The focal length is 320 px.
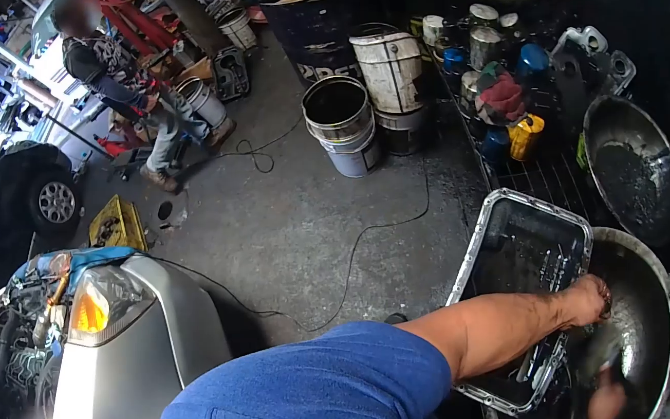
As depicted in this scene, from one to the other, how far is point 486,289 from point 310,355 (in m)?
0.519

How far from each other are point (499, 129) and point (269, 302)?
4.259 ft

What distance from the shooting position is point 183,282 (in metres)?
0.977

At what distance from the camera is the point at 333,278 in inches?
59.68

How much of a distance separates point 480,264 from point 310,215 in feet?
3.946

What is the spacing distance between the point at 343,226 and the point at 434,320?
1331 millimetres

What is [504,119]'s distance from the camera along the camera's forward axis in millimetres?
714

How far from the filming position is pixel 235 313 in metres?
1.545

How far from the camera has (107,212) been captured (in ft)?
6.610

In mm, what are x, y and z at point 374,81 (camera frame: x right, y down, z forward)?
(179, -531, 1238)

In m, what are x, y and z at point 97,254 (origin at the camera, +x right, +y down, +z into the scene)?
(-0.864, 0.153, 0.913)

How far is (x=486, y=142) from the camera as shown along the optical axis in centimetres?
80.3

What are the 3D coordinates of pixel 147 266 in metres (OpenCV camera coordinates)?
(-0.642, 0.190, 0.940)

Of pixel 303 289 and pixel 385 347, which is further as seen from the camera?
pixel 303 289

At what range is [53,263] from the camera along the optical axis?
2.798 feet

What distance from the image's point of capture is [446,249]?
1421mm

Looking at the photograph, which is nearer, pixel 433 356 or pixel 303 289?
pixel 433 356

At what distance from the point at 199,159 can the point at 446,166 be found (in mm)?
1655

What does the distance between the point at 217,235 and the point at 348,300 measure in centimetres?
88.9

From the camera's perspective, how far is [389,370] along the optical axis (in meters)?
0.206
